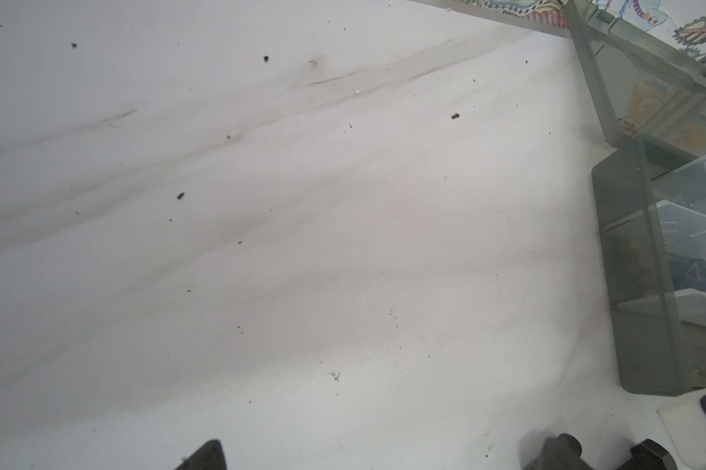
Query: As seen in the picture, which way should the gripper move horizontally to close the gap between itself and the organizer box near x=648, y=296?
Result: Right.
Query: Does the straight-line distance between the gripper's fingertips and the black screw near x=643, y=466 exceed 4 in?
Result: Yes.
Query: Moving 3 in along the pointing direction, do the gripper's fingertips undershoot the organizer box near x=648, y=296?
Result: Yes.
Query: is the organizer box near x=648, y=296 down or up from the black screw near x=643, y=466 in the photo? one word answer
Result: Up.
